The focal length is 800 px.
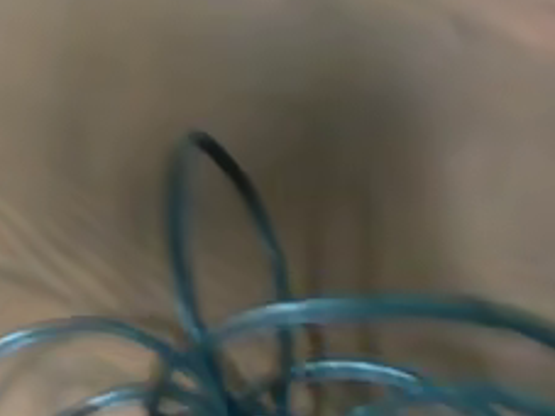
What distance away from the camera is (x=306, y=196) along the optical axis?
337mm

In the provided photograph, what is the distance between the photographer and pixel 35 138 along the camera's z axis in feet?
1.427

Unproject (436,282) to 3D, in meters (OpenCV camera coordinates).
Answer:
(0.054, 0.027, 0.292)

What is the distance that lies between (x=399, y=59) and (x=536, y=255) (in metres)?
0.115

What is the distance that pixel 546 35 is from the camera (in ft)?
1.104

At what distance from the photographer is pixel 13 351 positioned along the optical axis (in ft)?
1.152

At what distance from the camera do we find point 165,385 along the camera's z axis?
307mm

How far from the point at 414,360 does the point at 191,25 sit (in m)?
0.235

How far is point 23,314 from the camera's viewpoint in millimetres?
361

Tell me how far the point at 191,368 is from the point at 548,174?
0.146 metres

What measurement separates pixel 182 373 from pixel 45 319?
8.6cm

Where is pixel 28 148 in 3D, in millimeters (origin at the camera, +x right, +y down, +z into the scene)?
(-140, -34, 434)

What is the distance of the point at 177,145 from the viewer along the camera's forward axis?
38.5 centimetres

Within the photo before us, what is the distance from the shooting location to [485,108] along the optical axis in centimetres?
32.7

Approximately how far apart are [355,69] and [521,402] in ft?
0.565

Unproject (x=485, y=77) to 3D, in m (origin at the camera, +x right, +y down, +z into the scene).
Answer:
(0.079, -0.050, 0.336)

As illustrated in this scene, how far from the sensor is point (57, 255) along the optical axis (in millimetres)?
375
